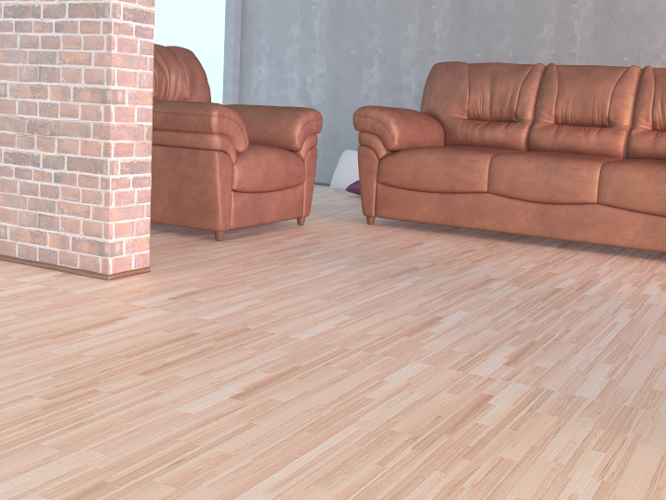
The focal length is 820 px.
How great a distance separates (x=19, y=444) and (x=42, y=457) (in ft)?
0.25

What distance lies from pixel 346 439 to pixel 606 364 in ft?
2.93

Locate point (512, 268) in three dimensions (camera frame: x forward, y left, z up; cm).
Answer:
(347, -76, -8)

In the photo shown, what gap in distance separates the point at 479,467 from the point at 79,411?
31.9 inches

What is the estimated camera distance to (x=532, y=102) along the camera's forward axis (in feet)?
15.4

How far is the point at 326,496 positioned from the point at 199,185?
2537 mm

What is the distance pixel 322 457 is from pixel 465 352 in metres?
0.80

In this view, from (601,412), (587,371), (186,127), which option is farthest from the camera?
(186,127)

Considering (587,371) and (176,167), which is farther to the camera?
(176,167)

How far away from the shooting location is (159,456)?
1521mm

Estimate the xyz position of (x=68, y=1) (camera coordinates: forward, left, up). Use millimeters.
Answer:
(2858, 906, 853)

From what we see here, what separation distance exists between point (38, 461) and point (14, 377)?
473 mm

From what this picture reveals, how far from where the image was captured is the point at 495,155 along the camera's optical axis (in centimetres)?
417

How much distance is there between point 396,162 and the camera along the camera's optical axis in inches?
173

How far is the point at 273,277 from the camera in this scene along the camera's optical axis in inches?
122

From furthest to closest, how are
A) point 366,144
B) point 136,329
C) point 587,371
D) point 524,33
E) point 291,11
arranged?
point 291,11
point 524,33
point 366,144
point 136,329
point 587,371

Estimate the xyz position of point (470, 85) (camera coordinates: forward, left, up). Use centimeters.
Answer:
(489, -83, 99)

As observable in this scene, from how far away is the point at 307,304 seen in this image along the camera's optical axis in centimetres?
269

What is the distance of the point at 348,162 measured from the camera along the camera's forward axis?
624cm

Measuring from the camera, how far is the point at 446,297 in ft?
9.43

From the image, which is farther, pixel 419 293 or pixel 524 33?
pixel 524 33

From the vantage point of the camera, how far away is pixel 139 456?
4.98ft

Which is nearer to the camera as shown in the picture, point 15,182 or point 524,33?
point 15,182
